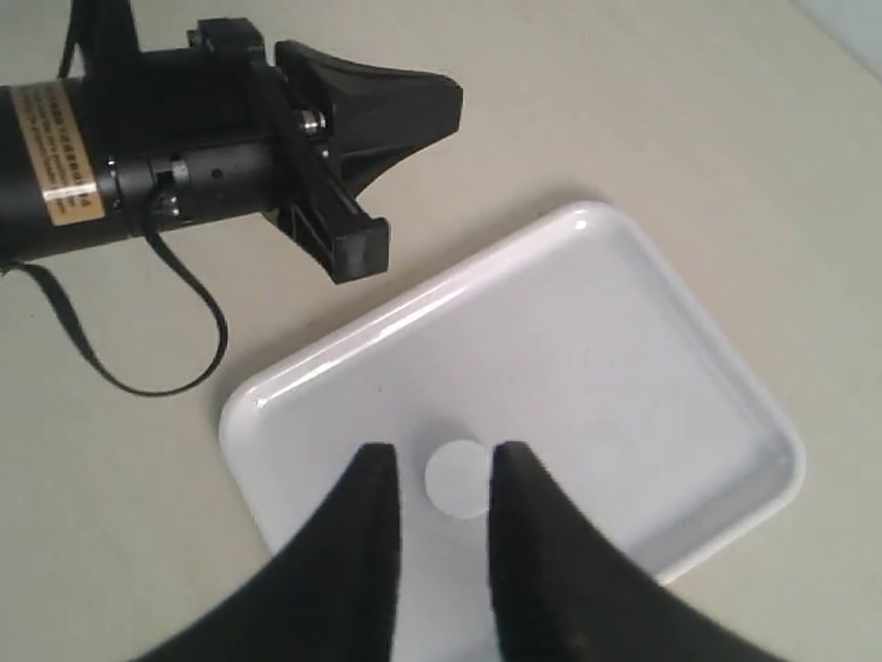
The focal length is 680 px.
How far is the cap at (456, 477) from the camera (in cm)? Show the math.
Actual size ≈ 3.9 cm
Edge pixels: (454, 517), (459, 440)
Size in pixels = √((459 - 454)² + (517 - 440)²) = 77 px
Depth = focal length · actual size / size in pixels = 680 · 3.9 / 77 = 34.4 cm
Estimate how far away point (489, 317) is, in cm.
38.5
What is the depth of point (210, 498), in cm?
36.3
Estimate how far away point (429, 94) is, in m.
0.254
